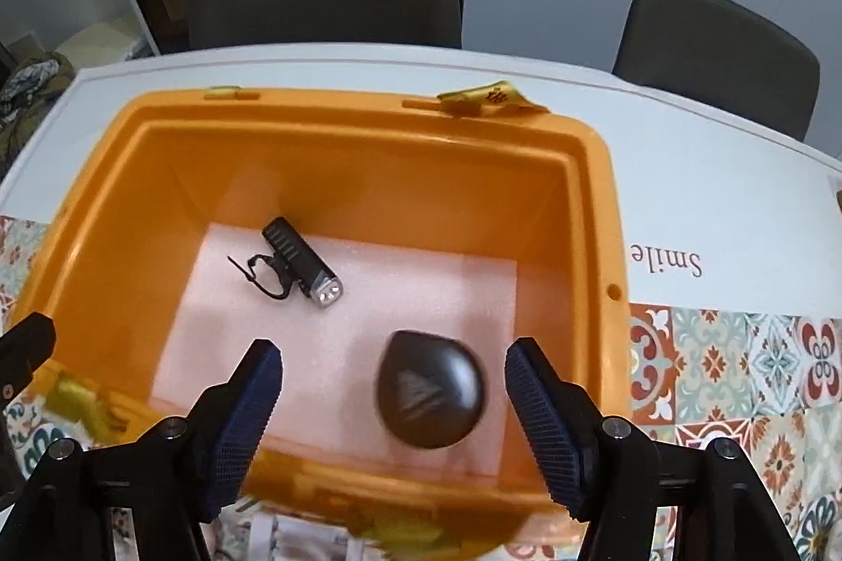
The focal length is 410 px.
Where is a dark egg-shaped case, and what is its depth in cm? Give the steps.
Position in the image: (431, 389)
Opposite edges: (375, 390), (484, 390)
Apparent size = 484 - 375 = 109 px
True size ≈ 5.8 cm
Depth = focal length × true size / apparent size = 410 × 5.8 / 109 = 21.8 cm
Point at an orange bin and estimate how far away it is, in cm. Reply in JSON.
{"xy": [595, 262], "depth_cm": 16.0}
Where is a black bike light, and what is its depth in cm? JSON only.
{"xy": [301, 266], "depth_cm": 27.5}
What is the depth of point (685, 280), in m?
0.30
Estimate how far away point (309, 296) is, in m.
0.27
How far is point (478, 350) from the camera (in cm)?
27.1
